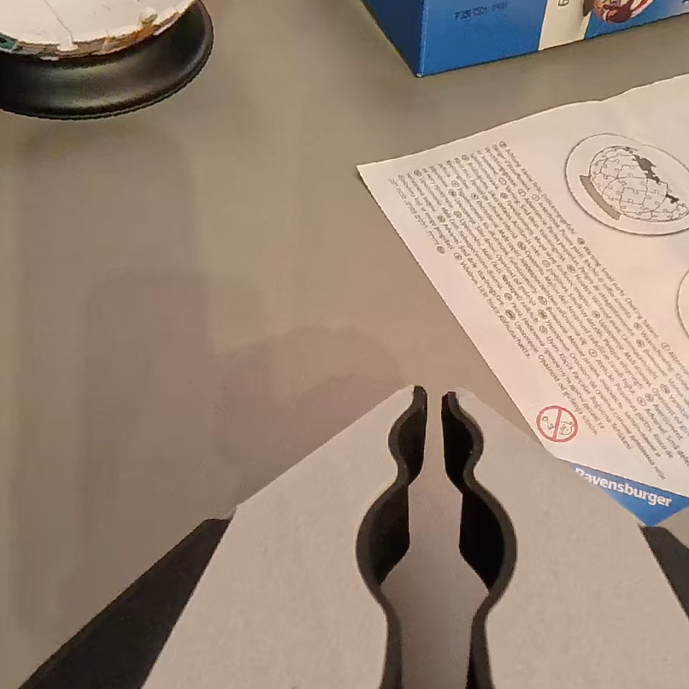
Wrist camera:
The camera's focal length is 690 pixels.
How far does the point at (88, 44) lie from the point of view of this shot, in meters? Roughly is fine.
Approximately 0.23 m.
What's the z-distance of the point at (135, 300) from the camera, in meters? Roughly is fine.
Approximately 0.21 m.
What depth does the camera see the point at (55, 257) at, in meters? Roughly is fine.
Approximately 0.22 m.
